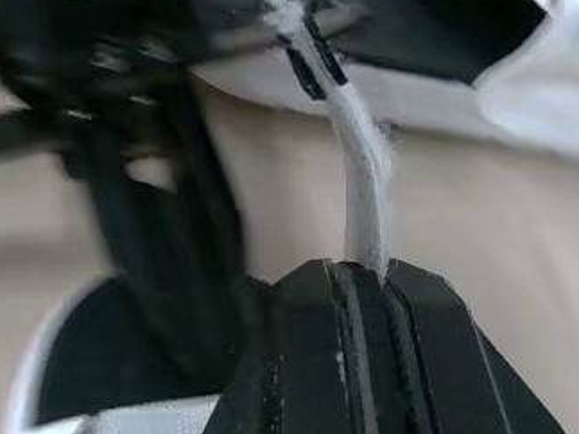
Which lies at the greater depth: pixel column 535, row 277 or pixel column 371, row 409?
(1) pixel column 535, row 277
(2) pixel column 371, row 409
1
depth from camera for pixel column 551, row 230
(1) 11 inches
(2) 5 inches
1
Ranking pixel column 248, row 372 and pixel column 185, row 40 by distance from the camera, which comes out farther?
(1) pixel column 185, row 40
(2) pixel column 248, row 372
1
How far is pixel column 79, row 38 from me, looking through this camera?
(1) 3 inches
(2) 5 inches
2
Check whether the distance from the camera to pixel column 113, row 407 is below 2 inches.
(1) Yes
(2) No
2
